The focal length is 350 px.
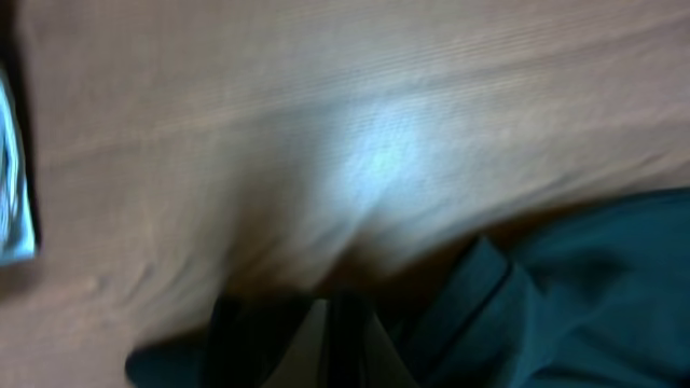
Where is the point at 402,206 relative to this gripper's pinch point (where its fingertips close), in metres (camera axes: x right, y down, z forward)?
(0.043, -0.025, 0.170)

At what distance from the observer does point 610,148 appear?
27.3cm

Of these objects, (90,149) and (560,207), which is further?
(560,207)

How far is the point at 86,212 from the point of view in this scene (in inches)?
9.93

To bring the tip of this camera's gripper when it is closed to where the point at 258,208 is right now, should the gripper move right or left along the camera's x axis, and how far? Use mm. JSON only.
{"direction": "left", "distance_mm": 64}

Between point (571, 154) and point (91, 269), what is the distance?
14.69 inches

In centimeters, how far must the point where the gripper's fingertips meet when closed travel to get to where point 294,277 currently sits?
17.3

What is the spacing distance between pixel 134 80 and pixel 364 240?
20.5cm

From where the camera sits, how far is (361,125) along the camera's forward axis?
26.1 cm

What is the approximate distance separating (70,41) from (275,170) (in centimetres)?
17.2

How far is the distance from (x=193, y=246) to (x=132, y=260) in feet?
0.150

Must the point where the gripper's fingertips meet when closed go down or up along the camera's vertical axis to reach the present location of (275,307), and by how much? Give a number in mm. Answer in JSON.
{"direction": "down", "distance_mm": 50}

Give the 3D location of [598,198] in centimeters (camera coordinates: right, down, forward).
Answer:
(19.9, 0.3, 27.3)

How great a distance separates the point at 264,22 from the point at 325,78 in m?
0.060

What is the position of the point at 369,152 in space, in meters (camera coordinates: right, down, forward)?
(0.017, -0.032, 0.262)

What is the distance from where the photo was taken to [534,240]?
264 millimetres

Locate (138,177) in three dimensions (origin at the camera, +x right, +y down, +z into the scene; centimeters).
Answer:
(-15.2, -1.3, 25.4)

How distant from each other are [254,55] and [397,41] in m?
0.106

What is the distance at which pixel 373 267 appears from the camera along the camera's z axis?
0.265 meters

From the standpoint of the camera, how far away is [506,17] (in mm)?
265

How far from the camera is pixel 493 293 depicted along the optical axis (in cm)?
25.3

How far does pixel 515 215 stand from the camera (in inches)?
10.63

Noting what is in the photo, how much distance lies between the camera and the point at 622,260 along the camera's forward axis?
0.264 m
